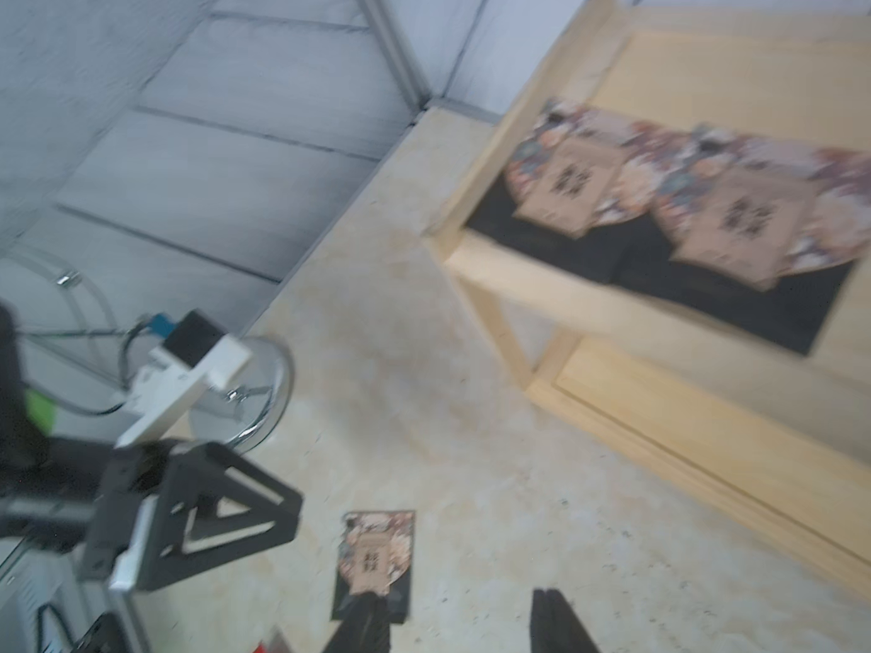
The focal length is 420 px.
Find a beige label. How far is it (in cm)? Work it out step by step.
Position in the image: (757, 203)
Edge pixels: (722, 272), (770, 171)
Apparent size = sqrt((770 - 722)^2 + (272 - 171)^2) = 112 px
True size ≈ 4.7 cm
Distance from the camera = focal length * true size / apparent size = 420 * 4.7 / 112 = 17.6 cm
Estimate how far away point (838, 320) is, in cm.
14.8
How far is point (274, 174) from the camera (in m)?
0.576
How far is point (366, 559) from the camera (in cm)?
40.3
